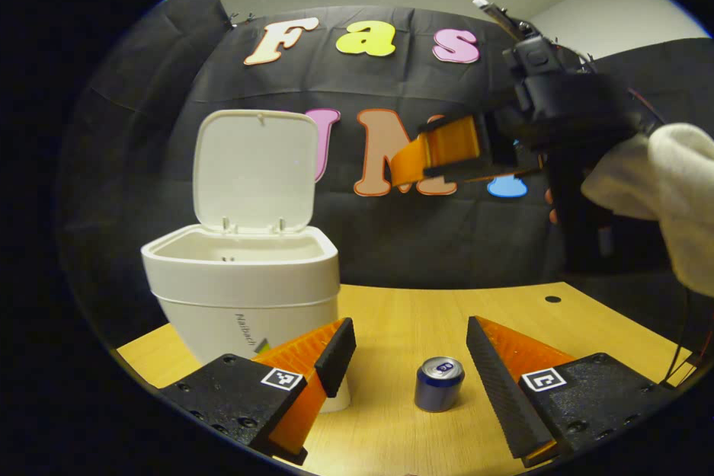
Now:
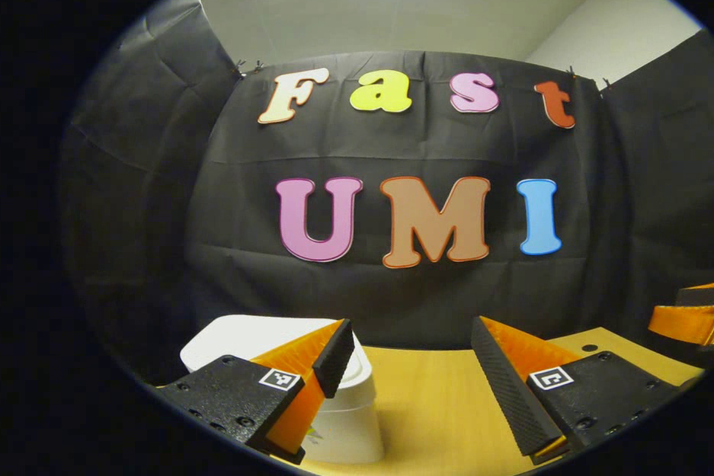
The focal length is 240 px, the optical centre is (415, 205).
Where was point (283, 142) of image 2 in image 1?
[266, 80]
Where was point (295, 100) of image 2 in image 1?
[282, 44]
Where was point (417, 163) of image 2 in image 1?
[395, 100]
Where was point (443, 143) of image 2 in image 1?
[421, 85]
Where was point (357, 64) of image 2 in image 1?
[346, 15]
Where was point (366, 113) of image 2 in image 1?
[350, 55]
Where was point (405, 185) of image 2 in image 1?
[381, 116]
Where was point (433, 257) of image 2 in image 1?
[403, 187]
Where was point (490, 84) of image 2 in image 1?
[472, 41]
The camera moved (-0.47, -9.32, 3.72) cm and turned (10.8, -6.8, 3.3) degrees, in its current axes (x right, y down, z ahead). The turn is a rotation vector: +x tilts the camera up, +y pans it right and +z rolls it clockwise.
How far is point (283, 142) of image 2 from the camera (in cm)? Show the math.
Same point in image 1: (266, 80)
Lens distortion: too large to triangulate
Depth by eye: about 72.1 cm
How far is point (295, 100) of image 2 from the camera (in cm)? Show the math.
Same point in image 1: (282, 44)
Lens distortion: too large to triangulate
Depth by eye: about 76.9 cm
